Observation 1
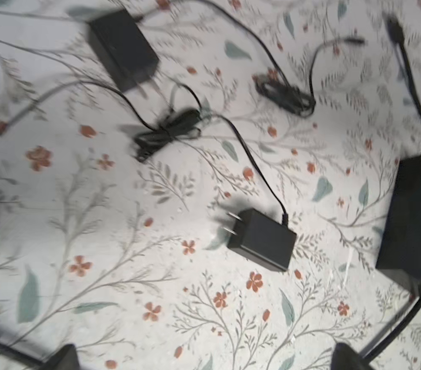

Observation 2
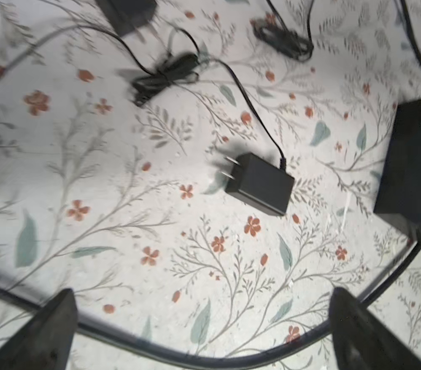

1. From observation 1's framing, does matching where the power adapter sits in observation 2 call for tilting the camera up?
no
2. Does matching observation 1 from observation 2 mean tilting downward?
no
